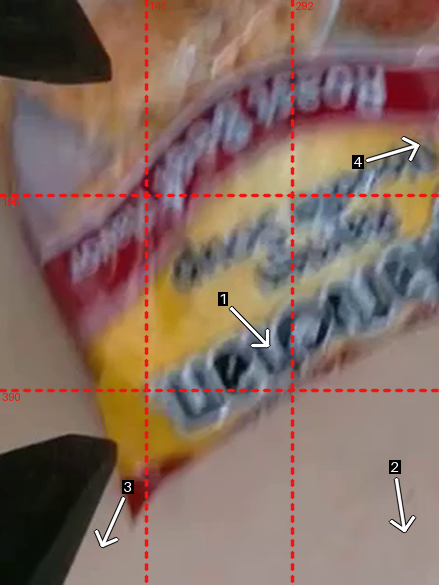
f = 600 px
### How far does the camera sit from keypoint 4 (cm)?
roughly 13.2 cm

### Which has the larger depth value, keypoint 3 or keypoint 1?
keypoint 3

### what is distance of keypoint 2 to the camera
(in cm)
roughly 16.7 cm

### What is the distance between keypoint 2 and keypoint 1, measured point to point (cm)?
roughly 7.4 cm

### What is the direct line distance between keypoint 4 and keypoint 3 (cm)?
roughly 12.0 cm

